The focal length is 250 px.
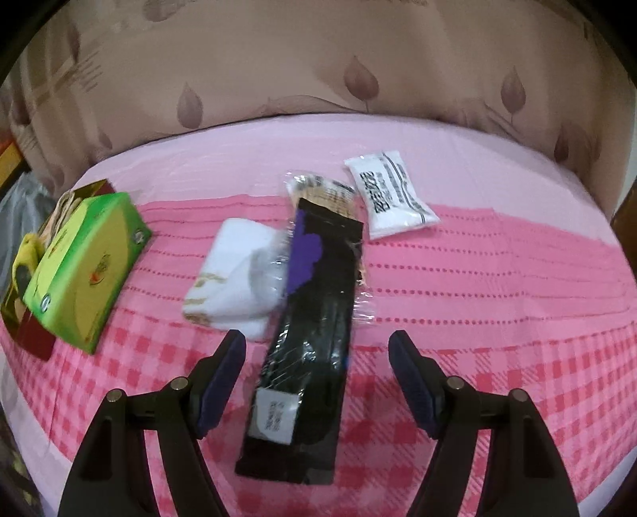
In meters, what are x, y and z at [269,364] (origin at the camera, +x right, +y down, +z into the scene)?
(-0.022, 0.044, 0.105)

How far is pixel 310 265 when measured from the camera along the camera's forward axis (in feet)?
0.431

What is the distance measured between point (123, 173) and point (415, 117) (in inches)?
20.00

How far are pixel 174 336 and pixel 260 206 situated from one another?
0.131 m

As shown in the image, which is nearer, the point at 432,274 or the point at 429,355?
the point at 429,355

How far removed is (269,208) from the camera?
8.09 inches

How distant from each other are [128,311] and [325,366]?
0.534ft

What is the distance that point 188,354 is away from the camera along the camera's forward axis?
0.133 m

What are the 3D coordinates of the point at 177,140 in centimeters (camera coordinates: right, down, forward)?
(-25.0, -22.8, 34.2)

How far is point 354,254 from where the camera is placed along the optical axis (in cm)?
15.1

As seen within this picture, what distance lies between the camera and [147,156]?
333 millimetres

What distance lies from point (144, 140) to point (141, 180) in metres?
0.182

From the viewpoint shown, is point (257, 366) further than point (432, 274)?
No

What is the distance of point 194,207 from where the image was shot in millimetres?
220

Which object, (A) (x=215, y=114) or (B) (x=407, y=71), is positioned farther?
(A) (x=215, y=114)

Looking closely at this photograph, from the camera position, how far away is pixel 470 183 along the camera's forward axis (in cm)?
21.6

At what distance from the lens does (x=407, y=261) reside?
0.165 metres

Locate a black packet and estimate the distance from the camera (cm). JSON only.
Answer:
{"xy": [315, 330], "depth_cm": 11.6}
